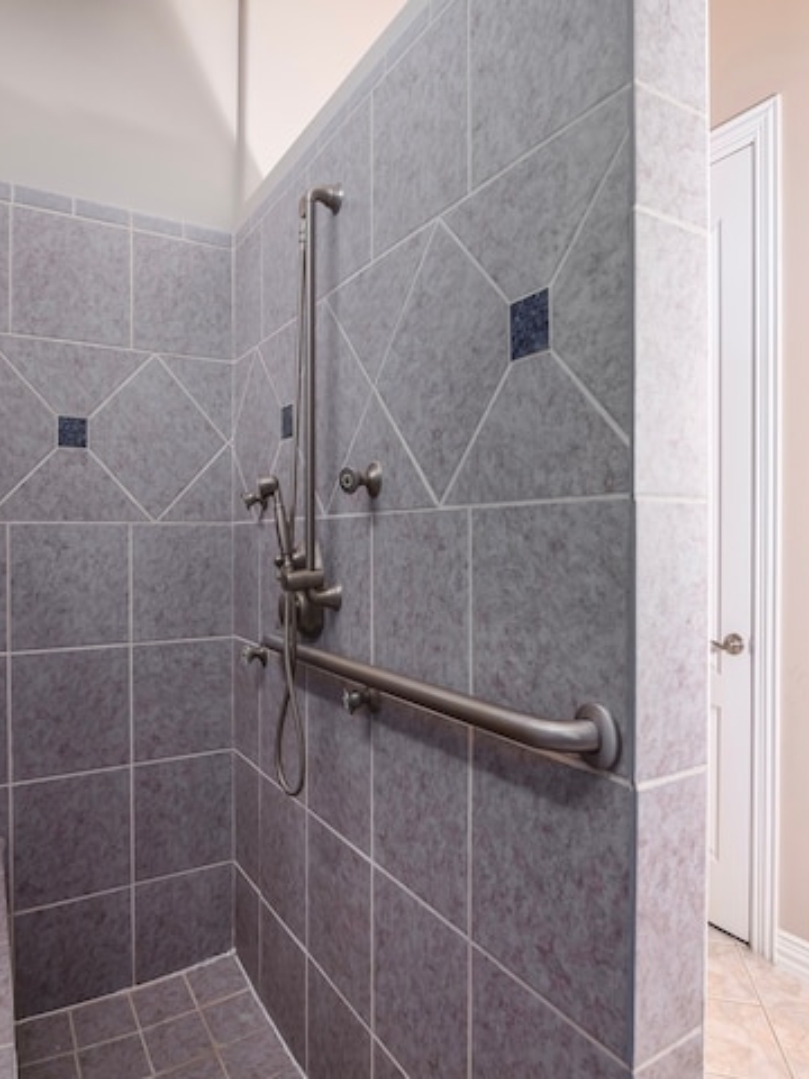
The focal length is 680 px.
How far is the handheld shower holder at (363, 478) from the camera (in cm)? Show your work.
Edge pixels: (337, 480), (383, 480)
True size ≈ 8.4 cm
Apparent size = 383 − 337 = 46 px
Distance = focal length × true size ÷ apparent size = 680 × 8.4 ÷ 46 = 124.2 cm
